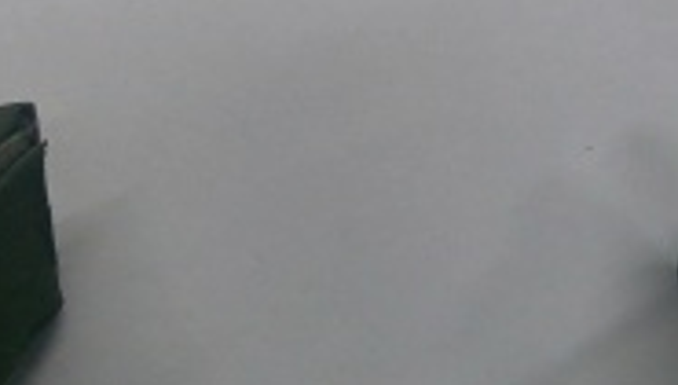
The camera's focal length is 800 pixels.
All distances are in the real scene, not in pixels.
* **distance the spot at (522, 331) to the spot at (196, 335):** 0.041 m
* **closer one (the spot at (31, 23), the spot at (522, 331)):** the spot at (522, 331)
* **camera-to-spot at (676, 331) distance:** 0.102 m
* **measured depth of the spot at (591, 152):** 0.116 m
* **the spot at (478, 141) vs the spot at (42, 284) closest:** the spot at (42, 284)
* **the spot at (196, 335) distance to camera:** 0.099 m
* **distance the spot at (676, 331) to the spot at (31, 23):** 0.104 m
